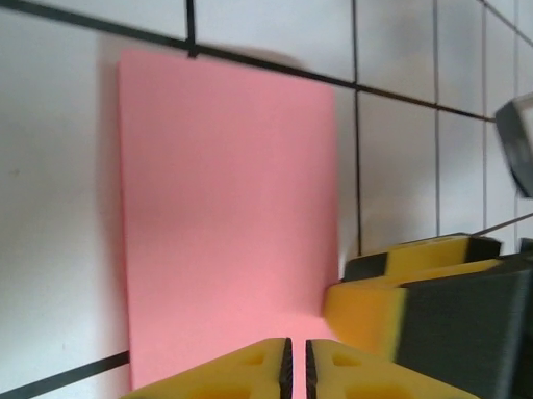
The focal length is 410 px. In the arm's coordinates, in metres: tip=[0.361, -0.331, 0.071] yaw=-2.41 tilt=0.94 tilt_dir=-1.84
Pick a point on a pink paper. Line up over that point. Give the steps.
Pink paper: at (229, 178)
Spot straight below the gripper: (158, 311)
Offset right in the image ≈ 0.027 m
Offset up in the image ≈ 0.045 m
Image right, in the arm's axes = (cos(yaw), sin(yaw)) = (cos(-2.41), sin(-2.41)) = (-0.744, -0.668)
Image up, in the arm's axes = (-sin(yaw), cos(yaw)) = (0.668, -0.744)
Move = offset right · image right + offset up · image up = 0.027 · (-0.744, -0.668) + 0.045 · (0.668, -0.744) = (0.010, -0.052) m
Target = tip + move = (0.361, -0.331) + (0.010, -0.052) = (0.371, -0.383) m
Length of the move = √(0.010² + (-0.052)²) = 0.053 m
Lined up before moving (within 0.02 m)? 0.053 ≥ 0.02, so no
